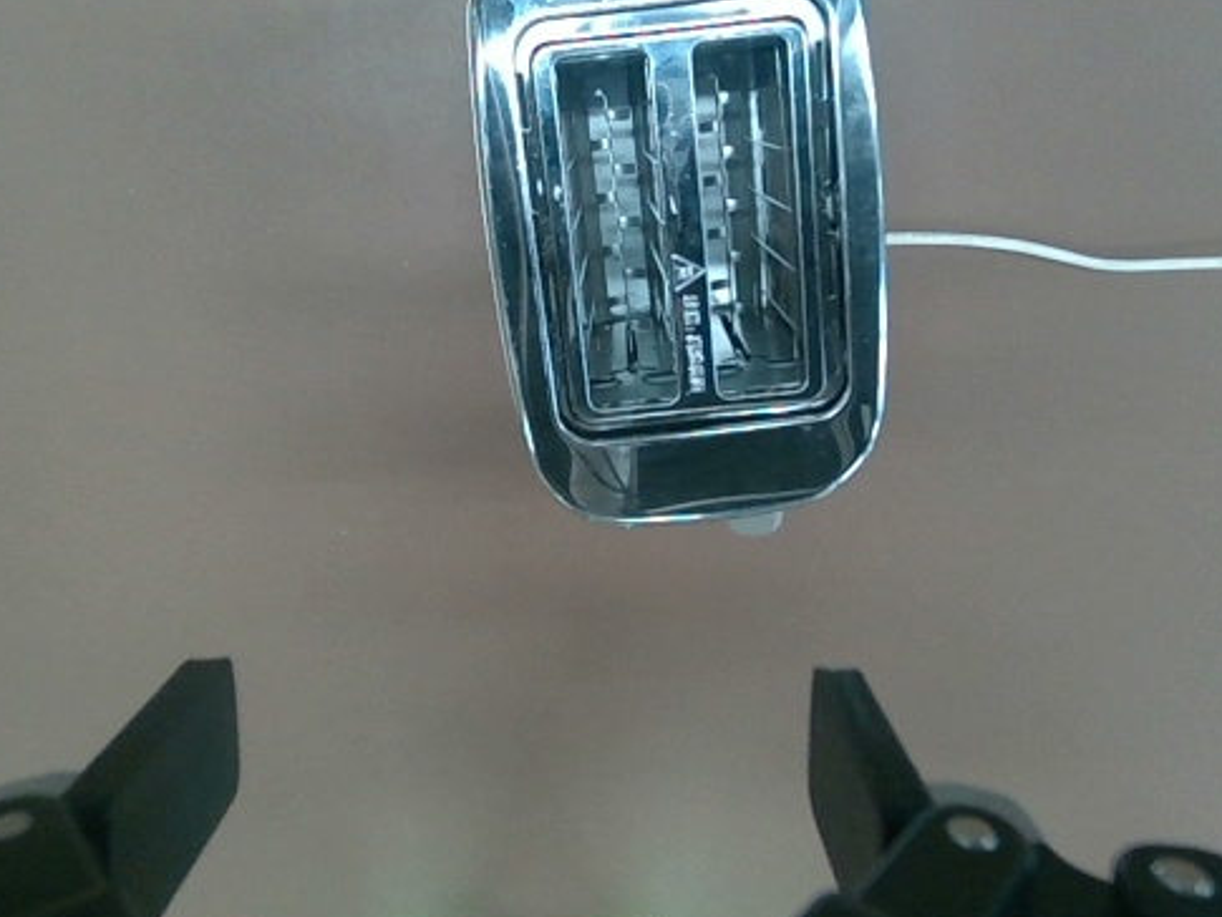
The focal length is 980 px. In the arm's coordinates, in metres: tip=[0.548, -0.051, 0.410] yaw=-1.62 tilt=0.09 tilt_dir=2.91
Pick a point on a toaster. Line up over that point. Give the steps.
Toaster: at (676, 268)
Spot straight below the gripper: (572, 361)
Offset right in the picture ≈ 0.041 m
Offset up in the picture ≈ 0.038 m
Picture right, in the arm's axes = (cos(yaw), sin(yaw)) = (cos(-1.62), sin(-1.62)) = (-0.049, -0.999)
Picture up, in the arm's axes = (-sin(yaw), cos(yaw)) = (0.999, -0.049)
Move = offset right × picture right + offset up × picture up = 0.041 × (-0.049, -0.999) + 0.038 × (0.999, -0.049) = (0.036, -0.043) m
Goal = tip + move = (0.548, -0.051) + (0.036, -0.043) = (0.584, -0.094) m
Distance to move = √(0.036² + (-0.043)²) = 0.056 m
Lined up to begin with (within 0.02 m)? 0.056 ≥ 0.02, so no
